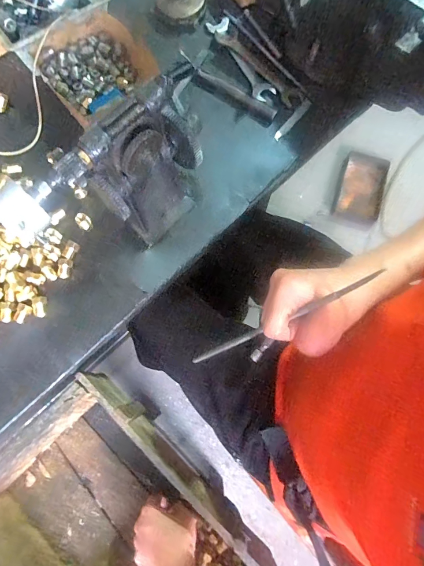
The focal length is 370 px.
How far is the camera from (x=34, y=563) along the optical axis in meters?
0.492

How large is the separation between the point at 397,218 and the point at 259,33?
39.02 inches

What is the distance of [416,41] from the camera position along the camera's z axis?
1.443 feet

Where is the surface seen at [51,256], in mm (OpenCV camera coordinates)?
(-203, -35, 447)

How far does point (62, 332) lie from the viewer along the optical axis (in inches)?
17.13

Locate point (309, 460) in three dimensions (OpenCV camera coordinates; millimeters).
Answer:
(105, 192, 421)

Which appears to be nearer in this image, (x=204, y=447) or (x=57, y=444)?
(x=57, y=444)

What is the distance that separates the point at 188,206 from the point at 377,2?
0.321 metres

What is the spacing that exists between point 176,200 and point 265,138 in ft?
0.535

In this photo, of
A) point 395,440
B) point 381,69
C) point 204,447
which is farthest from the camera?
point 204,447

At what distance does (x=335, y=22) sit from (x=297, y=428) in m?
0.510

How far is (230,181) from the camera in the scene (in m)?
0.496

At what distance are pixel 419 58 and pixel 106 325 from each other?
506 millimetres

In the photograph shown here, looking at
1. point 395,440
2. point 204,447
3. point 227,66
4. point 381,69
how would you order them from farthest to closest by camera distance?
point 204,447 > point 227,66 > point 381,69 > point 395,440

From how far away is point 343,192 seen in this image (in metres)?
1.182

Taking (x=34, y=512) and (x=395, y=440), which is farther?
(x=34, y=512)

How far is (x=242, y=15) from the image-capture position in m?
0.571

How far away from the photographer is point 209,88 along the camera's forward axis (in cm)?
51.9

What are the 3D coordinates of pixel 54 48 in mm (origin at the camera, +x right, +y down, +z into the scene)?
(-235, -348, 511)

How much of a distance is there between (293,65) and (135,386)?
84.2 centimetres

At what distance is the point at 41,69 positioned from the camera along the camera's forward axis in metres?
0.507

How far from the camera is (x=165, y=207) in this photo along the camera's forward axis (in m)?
0.473

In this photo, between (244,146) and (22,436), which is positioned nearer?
(22,436)
